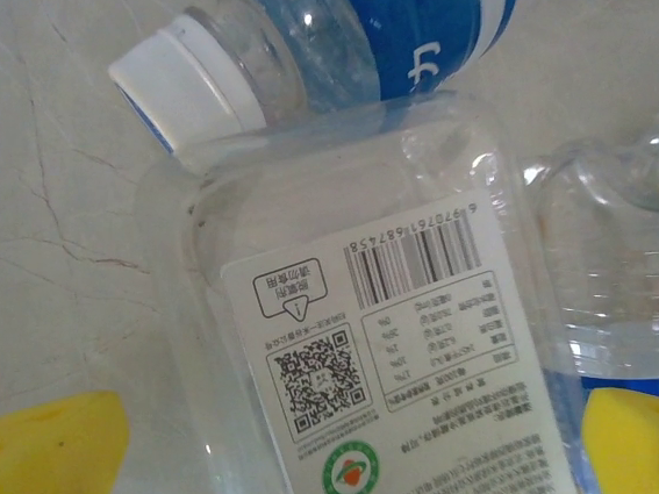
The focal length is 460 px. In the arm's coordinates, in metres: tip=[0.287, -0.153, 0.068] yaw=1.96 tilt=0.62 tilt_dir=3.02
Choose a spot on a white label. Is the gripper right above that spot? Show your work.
White label: pixel (380, 345)
Where the gripper would land: (354, 414)
Offset right in the image ≈ 0.006 m
Offset up in the image ≈ 0.014 m
Image right, in the arm's axes = (cos(yaw), sin(yaw)) = (cos(1.96), sin(1.96)) = (-0.379, 0.925)
Image up, in the arm's axes = (-sin(yaw), cos(yaw)) = (-0.925, -0.379)
Move = offset right · image right + offset up · image up = 0.006 · (-0.379, 0.925) + 0.014 · (-0.925, -0.379) = (-0.015, 0.000) m
Goal = tip + move = (0.287, -0.153) + (-0.015, 0.000) = (0.272, -0.153) m
Distance to move = √((-0.015)² + 0.000²) = 0.015 m
Lined up (within 0.02 m)? 0.015 < 0.02, so yes
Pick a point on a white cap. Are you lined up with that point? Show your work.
White cap: pixel (192, 87)
Where the gripper would land: (354, 414)
Offset right in the image ≈ -0.032 m
Offset up in the image ≈ 0.066 m
Image right, in the arm's axes = (cos(yaw), sin(yaw)) = (cos(1.96), sin(1.96)) = (-0.379, 0.925)
Image up, in the arm's axes = (-sin(yaw), cos(yaw)) = (-0.925, -0.379)
Move = offset right · image right + offset up · image up = -0.032 · (-0.379, 0.925) + 0.066 · (-0.925, -0.379) = (-0.049, -0.055) m
Goal = tip + move = (0.287, -0.153) + (-0.049, -0.055) = (0.238, -0.208) m
Distance to move = √((-0.049)² + (-0.055)²) = 0.074 m
Lined up (within 0.02 m)? 0.074 ≥ 0.02, so no
